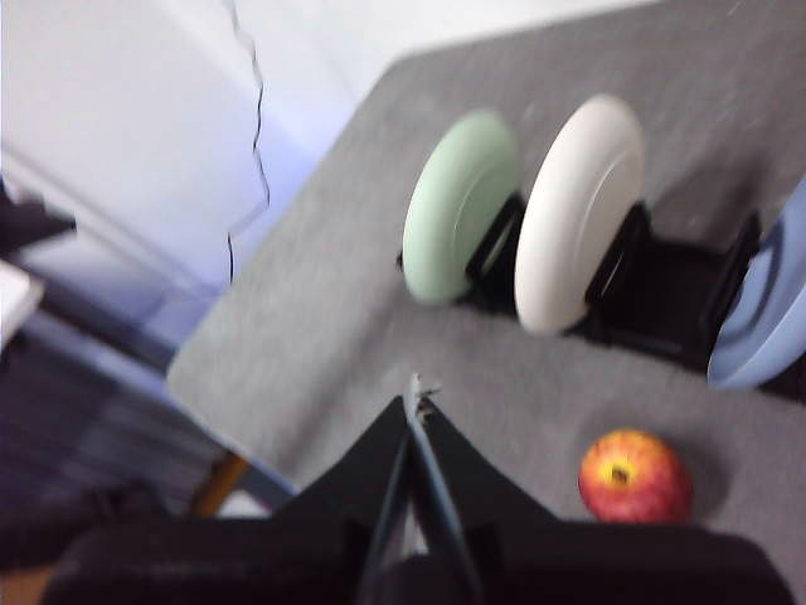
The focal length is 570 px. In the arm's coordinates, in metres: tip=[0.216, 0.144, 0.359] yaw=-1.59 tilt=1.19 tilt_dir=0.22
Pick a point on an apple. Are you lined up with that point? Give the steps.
Apple: at (632, 477)
Going straight down, the gripper lands: below the image
Gap right in the image ≈ 0.009 m
Gap up in the image ≈ 0.102 m
Image right, in the arm's axes = (cos(yaw), sin(yaw)) = (cos(-1.59), sin(-1.59)) = (-0.019, -1.000)
Image up, in the arm's axes = (-sin(yaw), cos(yaw)) = (1.000, -0.019)
Move = gap right · image right + gap up · image up = 0.009 · (-0.019, -1.000) + 0.102 · (1.000, -0.019) = (0.102, -0.011) m
Target = tip + move = (0.216, 0.144) + (0.102, -0.011) = (0.318, 0.133) m
Length of the move = √(0.102² + (-0.011)²) = 0.103 m
Lined up (within 0.02 m)? 0.103 ≥ 0.02, so no
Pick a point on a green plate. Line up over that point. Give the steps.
Green plate: at (460, 203)
Going straight down, the gripper lands: below the image
Gap right in the image ≈ -0.061 m
Gap up in the image ≈ 0.342 m
Image right, in the arm's axes = (cos(yaw), sin(yaw)) = (cos(-1.59), sin(-1.59)) = (-0.019, -1.000)
Image up, in the arm's axes = (-sin(yaw), cos(yaw)) = (1.000, -0.019)
Move = gap right · image right + gap up · image up = -0.061 · (-0.019, -1.000) + 0.342 · (1.000, -0.019) = (0.343, 0.055) m
Target = tip + move = (0.216, 0.144) + (0.343, 0.055) = (0.559, 0.199) m
Length of the move = √(0.343² + 0.055²) = 0.347 m
Lined up already (within 0.02 m)? 0.347 ≥ 0.02, so no
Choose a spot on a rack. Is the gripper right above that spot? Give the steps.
Rack: at (668, 284)
Going straight down, the gripper lands: below the image
Gap right in the image ≈ 0.078 m
Gap up in the image ≈ 0.290 m
Image right, in the arm's axes = (cos(yaw), sin(yaw)) = (cos(-1.59), sin(-1.59)) = (-0.019, -1.000)
Image up, in the arm's axes = (-sin(yaw), cos(yaw)) = (1.000, -0.019)
Move = gap right · image right + gap up · image up = 0.078 · (-0.019, -1.000) + 0.290 · (1.000, -0.019) = (0.289, -0.084) m
Target = tip + move = (0.216, 0.144) + (0.289, -0.084) = (0.505, 0.060) m
Length of the move = √(0.289² + (-0.084)²) = 0.301 m
Lined up (within 0.02 m)? 0.301 ≥ 0.02, so no
